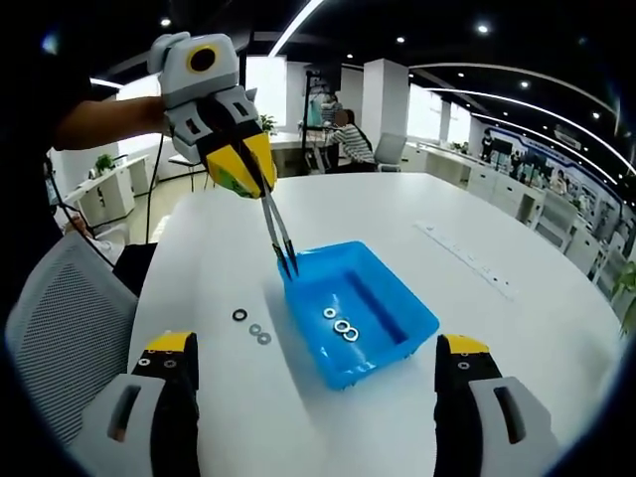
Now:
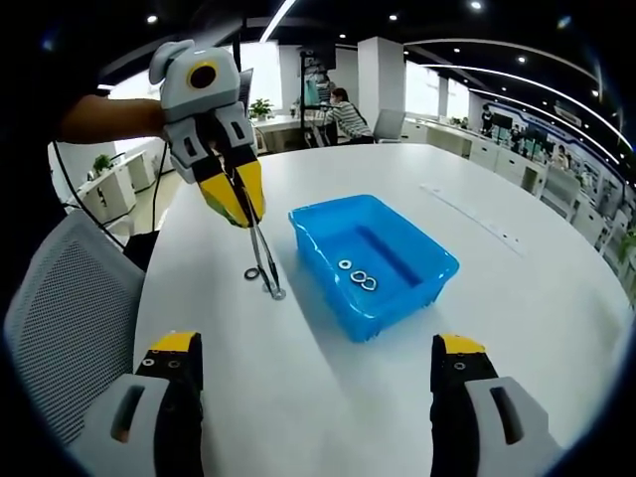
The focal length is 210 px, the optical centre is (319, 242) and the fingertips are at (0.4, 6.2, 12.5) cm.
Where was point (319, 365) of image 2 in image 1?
[299, 409]
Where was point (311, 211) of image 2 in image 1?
[300, 258]
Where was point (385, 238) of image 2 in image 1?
[371, 286]
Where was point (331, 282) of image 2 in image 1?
[312, 338]
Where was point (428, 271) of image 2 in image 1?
[409, 327]
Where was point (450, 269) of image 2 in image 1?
[430, 328]
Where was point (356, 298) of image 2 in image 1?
[337, 348]
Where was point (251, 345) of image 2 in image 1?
[237, 385]
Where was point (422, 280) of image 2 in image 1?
[403, 336]
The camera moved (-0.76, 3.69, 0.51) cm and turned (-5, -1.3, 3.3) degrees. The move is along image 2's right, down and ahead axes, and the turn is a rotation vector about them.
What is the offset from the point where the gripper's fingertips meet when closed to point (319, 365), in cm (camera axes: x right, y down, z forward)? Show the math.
Match in image 1: (299, 409)
Lens distortion: too large to triangulate
Depth by eye ≈ 15.4 cm
Right of the camera ≈ 0.0 cm
Down from the camera ≈ 10.2 cm
Offset = (right, down, depth) - fingertips = (0.0, 10.2, 15.4) - (0.4, 6.2, 12.5) = (-0.4, 4.0, 2.9) cm
If I closed now, would that point be between the fingertips? no
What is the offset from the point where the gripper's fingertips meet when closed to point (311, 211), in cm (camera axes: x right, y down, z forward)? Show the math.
Match in image 1: (300, 258)
Lens distortion: small
With the camera's turn undone = (300, 258) rotated by (5, 1.3, -3.3) degrees = (305, 241)
Parallax in y = 241 - 211 = 30 px
Pixels from centre = 241 - 242 = -1 px
Depth = (focal length · move down - pixels from centre · move ahead) / parallax = (210 · 3.69 - (-1) · 0.51) / 30 = (774.9 - (-0.51)) / 30 = 775.41 / 30 = 25.8 cm
Right of the camera = (x - centre x) · depth / focal length = (311 - 319) · 25.8 / 210 = -1.0 cm
Down from the camera = (y - centre y) · depth / focal length = (211 - 242) · 25.8 / 210 = -3.8 cm
Offset = (right, down, depth) - fingertips = (-1.0, -3.8, 25.8) - (0.4, 6.2, 12.5) = (-1.4, -10.0, 13.3) cm
If I closed now, would that point be between the fingertips? no
